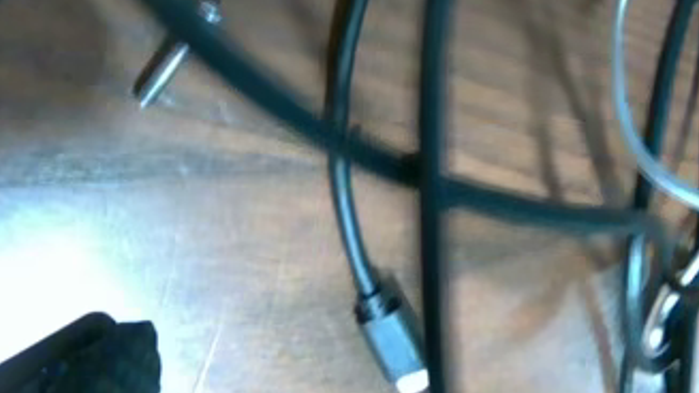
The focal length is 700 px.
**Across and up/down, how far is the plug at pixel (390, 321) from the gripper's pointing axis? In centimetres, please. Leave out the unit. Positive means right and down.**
[-1.4, 4.9]

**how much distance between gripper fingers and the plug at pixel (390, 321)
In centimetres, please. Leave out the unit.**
7.5

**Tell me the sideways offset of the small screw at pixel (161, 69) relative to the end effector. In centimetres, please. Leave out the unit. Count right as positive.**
-5.4

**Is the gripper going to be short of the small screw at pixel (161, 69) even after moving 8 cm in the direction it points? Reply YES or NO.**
NO

